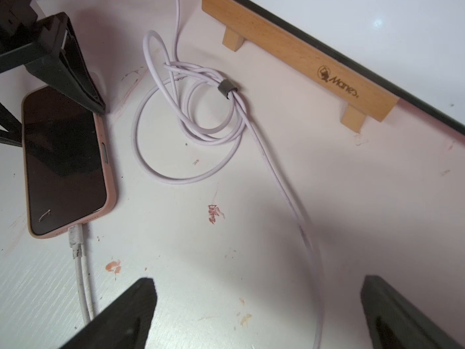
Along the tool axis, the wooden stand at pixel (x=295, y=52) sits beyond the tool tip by 140 mm.
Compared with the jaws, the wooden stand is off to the right.
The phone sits 226 mm from the gripper's fingertips.
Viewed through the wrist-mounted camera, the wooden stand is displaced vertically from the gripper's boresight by 84 mm up.
